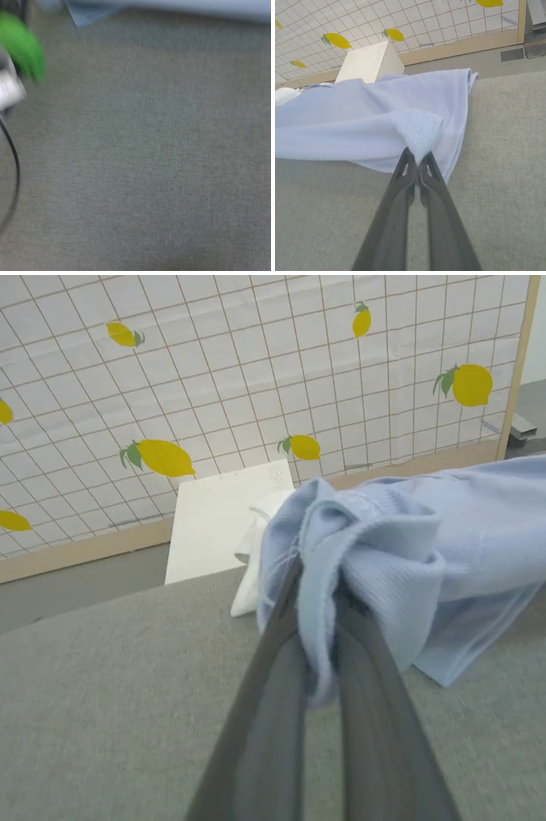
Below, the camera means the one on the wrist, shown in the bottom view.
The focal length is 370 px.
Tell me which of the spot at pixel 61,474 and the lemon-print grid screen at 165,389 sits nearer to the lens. the lemon-print grid screen at 165,389
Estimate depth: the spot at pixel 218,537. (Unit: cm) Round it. 62 centimeters
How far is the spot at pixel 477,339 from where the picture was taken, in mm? 596 millimeters
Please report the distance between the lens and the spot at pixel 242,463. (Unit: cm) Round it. 73 centimeters
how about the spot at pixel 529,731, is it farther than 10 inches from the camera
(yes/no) no
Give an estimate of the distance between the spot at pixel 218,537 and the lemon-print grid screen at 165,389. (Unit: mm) 260 millimeters
